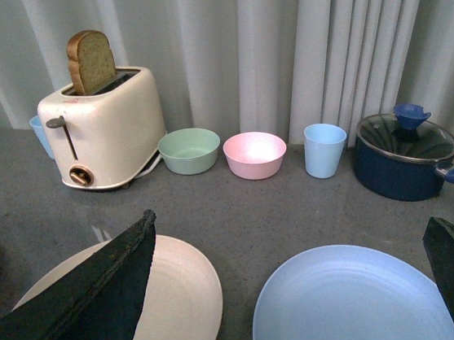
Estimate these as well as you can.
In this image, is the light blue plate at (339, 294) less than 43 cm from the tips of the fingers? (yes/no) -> yes
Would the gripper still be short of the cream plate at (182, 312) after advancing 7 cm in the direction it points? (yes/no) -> yes
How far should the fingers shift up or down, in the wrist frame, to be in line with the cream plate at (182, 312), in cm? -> 26.3 cm down
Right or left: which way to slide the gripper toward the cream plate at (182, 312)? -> left
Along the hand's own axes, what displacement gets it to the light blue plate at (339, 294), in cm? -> 8.5 cm right, 27.0 cm down, 17.5 cm forward
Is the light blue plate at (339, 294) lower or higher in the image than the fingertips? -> lower
